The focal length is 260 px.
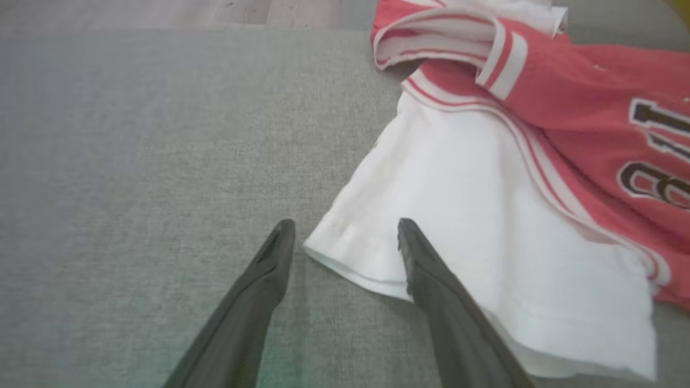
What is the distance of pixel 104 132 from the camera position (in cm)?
13.5

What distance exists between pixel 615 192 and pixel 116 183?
0.230 m

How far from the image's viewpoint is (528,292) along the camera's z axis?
92 millimetres

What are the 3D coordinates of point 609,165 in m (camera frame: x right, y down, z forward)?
(0.121, -0.018, 0.115)

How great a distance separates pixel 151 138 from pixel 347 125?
0.103m

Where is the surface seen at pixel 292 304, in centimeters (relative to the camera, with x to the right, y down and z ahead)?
(-1.9, 3.7, 9.7)

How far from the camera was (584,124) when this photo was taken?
11.3 cm

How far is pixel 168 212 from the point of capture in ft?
0.369

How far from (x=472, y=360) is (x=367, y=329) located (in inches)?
1.72

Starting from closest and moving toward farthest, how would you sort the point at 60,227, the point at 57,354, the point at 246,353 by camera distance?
the point at 246,353
the point at 57,354
the point at 60,227

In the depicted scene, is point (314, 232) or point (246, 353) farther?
point (314, 232)

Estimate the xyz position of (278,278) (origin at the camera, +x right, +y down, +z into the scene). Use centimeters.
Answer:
(-2.0, 2.2, 8.0)

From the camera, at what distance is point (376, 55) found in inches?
6.85

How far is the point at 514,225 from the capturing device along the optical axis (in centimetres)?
10.7

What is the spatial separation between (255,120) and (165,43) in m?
0.119

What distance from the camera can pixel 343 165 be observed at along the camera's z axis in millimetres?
129

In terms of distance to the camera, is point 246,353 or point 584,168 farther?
point 584,168

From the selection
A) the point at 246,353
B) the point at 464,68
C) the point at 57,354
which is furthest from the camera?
the point at 464,68

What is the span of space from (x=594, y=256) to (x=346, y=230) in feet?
0.321

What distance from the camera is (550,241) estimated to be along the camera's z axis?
0.104 meters

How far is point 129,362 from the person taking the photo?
85 millimetres

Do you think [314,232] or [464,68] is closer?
[314,232]

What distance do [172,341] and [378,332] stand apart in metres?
0.072
